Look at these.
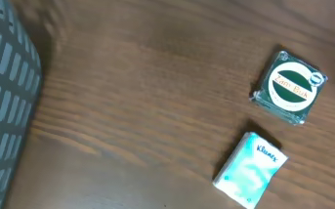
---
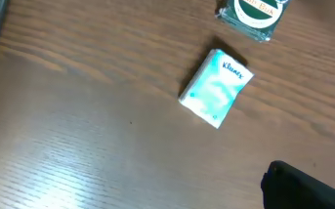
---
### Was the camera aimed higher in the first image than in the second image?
Yes.

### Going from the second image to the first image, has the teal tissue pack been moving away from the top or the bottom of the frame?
The top.

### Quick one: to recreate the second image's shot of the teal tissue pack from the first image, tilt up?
No.

